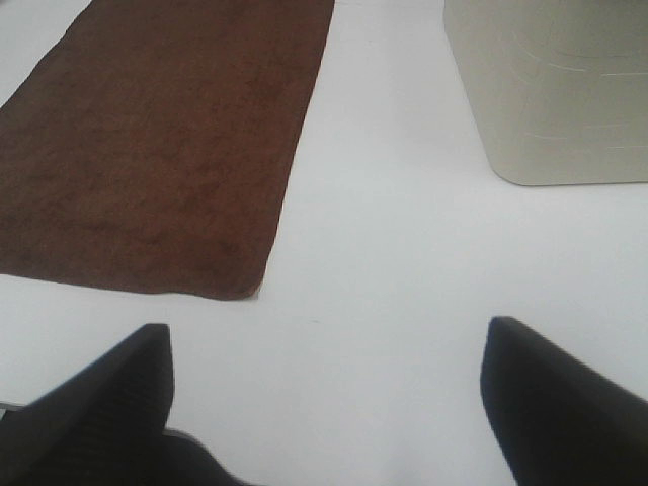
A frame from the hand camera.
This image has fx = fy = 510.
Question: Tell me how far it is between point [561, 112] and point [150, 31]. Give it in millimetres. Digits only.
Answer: 505

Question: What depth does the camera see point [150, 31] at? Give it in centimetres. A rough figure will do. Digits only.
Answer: 65

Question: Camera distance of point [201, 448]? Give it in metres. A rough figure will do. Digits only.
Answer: 0.33

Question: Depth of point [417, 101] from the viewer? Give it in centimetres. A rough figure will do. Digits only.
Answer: 55

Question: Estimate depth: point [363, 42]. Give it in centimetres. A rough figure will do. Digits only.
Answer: 62

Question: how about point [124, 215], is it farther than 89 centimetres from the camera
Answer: no

